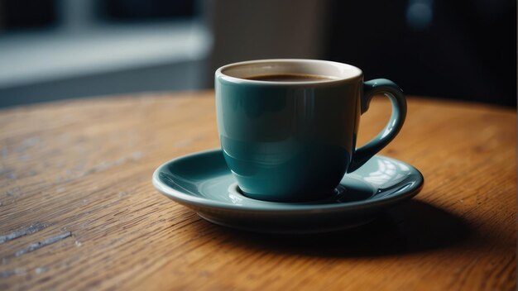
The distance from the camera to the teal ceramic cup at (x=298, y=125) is 19.7 in.
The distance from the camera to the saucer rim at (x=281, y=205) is 19.5 in.
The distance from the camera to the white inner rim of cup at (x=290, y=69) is 22.1 in.
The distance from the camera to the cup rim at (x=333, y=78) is 21.4 in.
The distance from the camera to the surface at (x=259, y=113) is 19.7 in.
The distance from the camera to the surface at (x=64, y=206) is 21.2 in.
